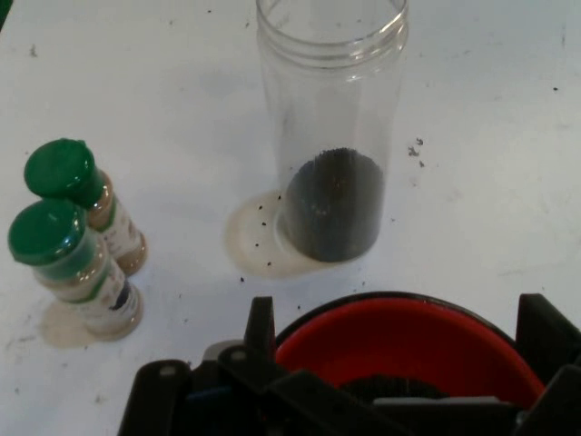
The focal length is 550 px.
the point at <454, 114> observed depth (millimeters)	417
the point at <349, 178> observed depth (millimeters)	285
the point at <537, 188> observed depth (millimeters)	377
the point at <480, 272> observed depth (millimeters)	348
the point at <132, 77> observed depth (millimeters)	468
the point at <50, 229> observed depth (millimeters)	269
